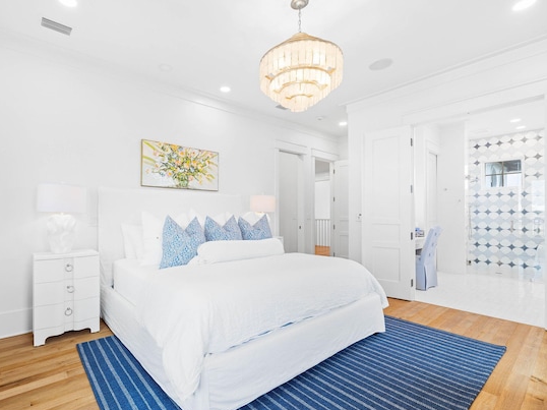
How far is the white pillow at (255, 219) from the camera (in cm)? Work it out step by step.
Endpoints: (240, 218), (270, 219)
Real size ≈ 40.6 cm
Apparent size = √((270 - 240)² + (219 - 218)²) = 30 px
Focal length ≈ 290 px
Depth = focal length × real size / apparent size = 290 × 40.6 / 30 = 392.5 cm
